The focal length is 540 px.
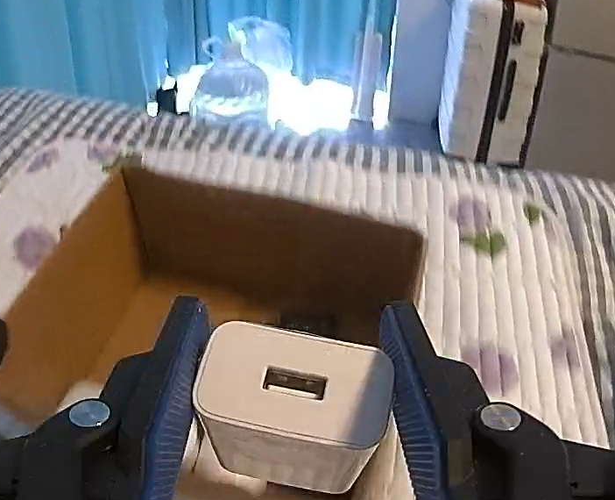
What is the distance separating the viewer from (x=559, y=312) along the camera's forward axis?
1.376 feet

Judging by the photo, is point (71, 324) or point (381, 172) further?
point (381, 172)

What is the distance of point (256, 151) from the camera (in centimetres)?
55.4

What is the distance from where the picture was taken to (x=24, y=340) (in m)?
0.294

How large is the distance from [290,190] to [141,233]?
154 millimetres

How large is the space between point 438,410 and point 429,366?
1.2 cm

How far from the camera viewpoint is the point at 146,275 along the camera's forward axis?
1.421 feet

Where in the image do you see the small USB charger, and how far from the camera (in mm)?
(296, 408), 98 mm

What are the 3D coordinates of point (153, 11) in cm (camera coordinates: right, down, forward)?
(-62.0, -94.0, 195.5)

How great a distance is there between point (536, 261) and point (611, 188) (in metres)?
0.173

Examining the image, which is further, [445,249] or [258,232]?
[445,249]

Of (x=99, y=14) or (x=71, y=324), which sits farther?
(x=99, y=14)

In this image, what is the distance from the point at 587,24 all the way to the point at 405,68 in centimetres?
81.0

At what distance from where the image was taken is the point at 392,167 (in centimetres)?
54.6

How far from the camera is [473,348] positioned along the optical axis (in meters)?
0.399

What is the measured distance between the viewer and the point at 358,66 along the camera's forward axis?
2.130 metres

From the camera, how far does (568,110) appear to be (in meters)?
1.617

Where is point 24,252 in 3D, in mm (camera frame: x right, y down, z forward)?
(-246, 8, 429)
